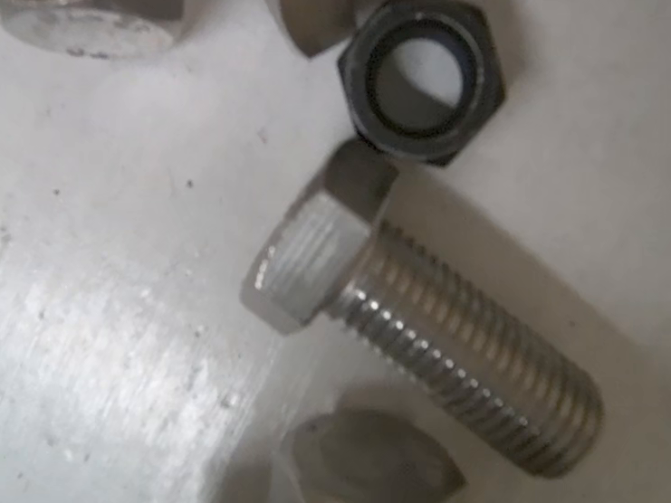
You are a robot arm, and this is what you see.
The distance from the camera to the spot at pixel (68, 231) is 3.8 inches.
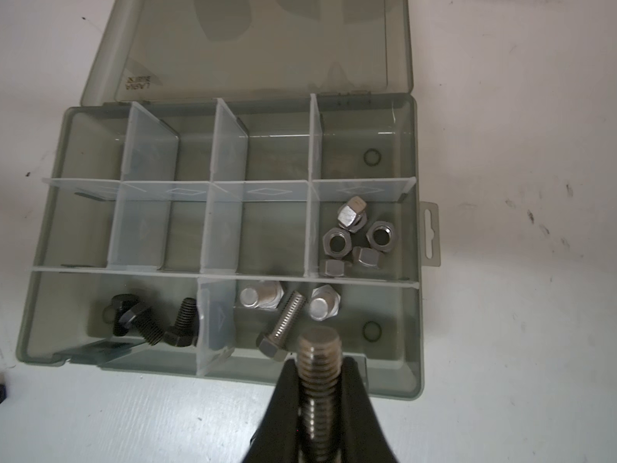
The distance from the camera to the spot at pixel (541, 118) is 8.6 inches.
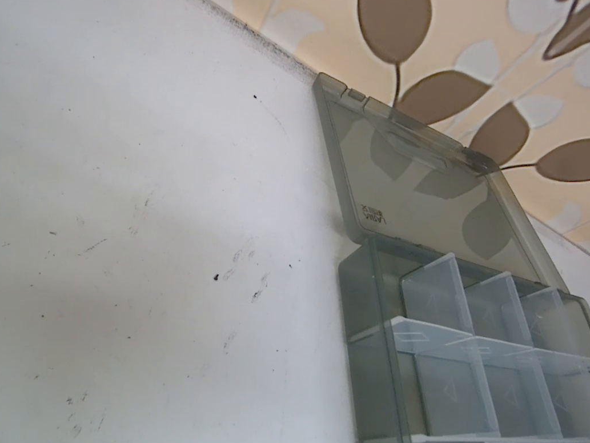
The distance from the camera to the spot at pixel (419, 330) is 10.5 inches.
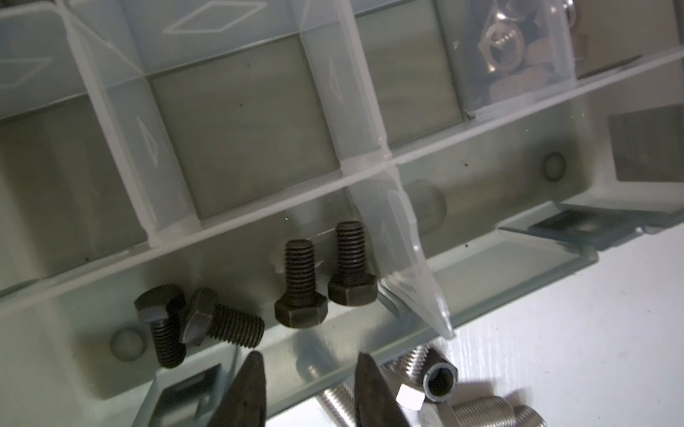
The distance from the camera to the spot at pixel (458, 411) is 6.7 inches.
